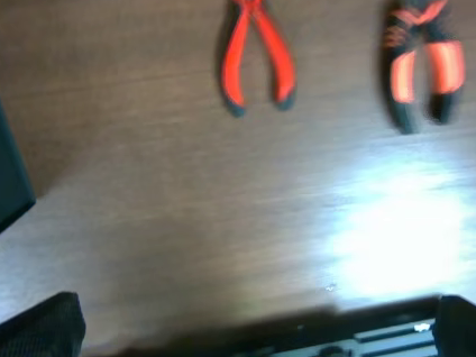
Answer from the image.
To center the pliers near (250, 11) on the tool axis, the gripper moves 1 cm to the left and 7 cm up.
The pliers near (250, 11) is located 21 cm from the end effector's fingertips.
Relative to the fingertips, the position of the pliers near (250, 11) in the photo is higher.
